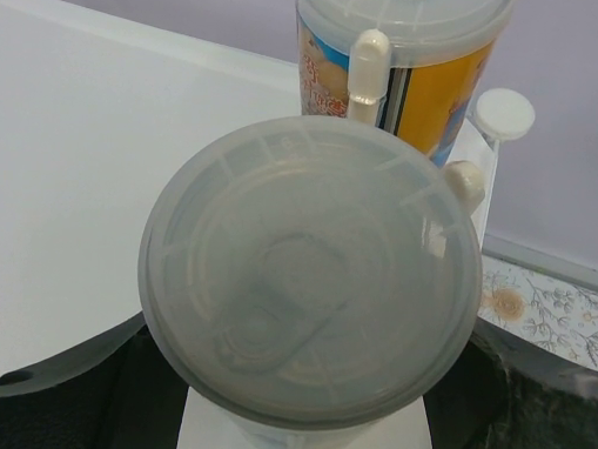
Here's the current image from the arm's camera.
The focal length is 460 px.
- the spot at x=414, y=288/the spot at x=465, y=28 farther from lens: The spot at x=465, y=28
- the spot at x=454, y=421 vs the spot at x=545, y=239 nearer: The spot at x=454, y=421
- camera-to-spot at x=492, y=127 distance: 27.3 centimetres
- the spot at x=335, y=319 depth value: 8.8 centimetres
